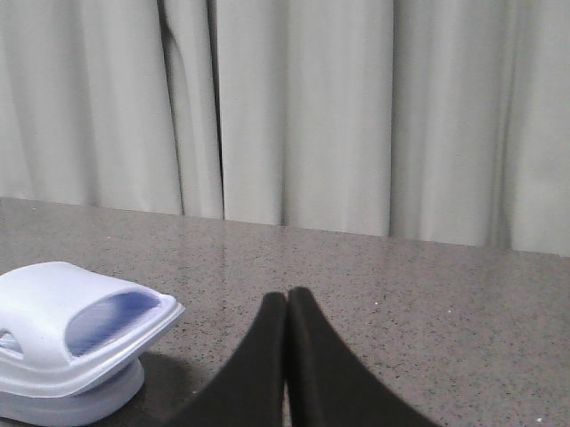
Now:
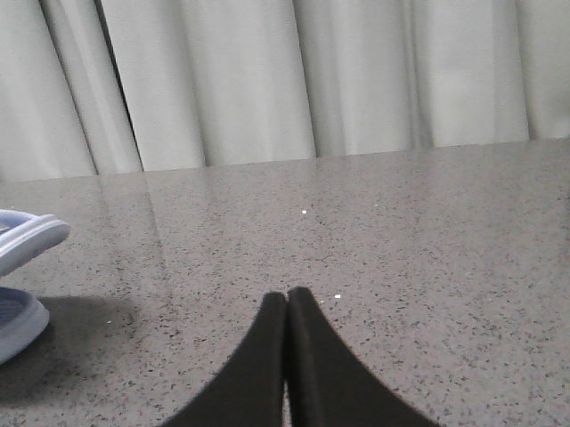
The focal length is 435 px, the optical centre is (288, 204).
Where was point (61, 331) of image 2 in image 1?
[153, 392]
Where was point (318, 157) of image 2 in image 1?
[391, 236]
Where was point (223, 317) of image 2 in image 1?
hidden
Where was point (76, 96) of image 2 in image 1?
[179, 143]
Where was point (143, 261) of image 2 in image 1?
[224, 328]
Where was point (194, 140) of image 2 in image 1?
[276, 199]
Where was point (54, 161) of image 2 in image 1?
[148, 196]
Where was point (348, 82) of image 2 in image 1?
[433, 172]
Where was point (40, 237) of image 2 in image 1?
[166, 325]
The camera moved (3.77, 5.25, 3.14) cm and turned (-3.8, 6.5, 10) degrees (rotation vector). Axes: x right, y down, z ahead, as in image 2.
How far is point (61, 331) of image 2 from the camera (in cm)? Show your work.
In image 1: (153, 392)
Lens distortion: small
Without the rotation = (153, 392) rotated by (3.8, -6.5, -10) degrees = (135, 390)
Parallax in x = 135 − 61 = 74 px
Pixels from centre = 135 − 288 = -153 px
Depth = (focal length × move right − pixels from centre × move ahead) / parallax = (435 × 3.77 − (-153) × 3.14) / 74 = (1639.95 − (-480.42)) / 74 = 2120.37 / 74 = 28.7 cm
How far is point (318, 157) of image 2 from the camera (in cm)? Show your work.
In image 1: (391, 236)
Lens distortion: small
Without the rotation = (391, 236) rotated by (3.8, -6.5, -10) degrees = (342, 193)
Parallax in y = 193 − 157 = 36 px
Pixels from centre = 193 − 204 = -11 px
Depth = (focal length × move down − pixels from centre × move ahead) / parallax = (435 × 5.25 − (-11) × 3.14) / 36 = (2283.75 − (-34.54)) / 36 = 2318.29 / 36 = 64.4 cm
